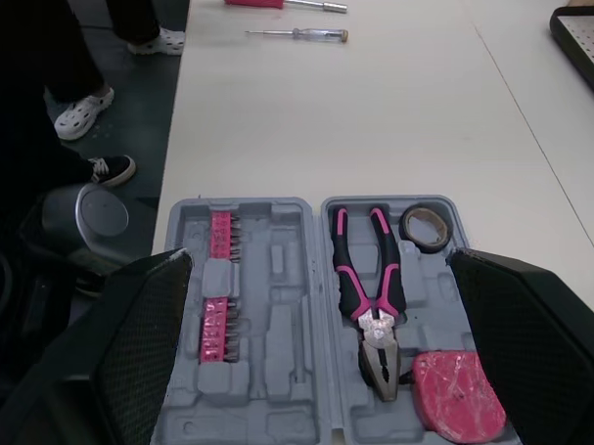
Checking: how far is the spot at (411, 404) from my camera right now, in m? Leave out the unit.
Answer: 0.239
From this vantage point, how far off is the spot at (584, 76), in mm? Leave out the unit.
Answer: 441
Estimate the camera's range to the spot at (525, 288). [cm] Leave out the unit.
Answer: 7.1
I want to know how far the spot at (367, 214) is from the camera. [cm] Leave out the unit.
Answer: 31.0
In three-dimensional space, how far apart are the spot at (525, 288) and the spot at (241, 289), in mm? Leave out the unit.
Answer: 224
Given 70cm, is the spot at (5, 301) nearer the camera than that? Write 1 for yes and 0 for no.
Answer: 1
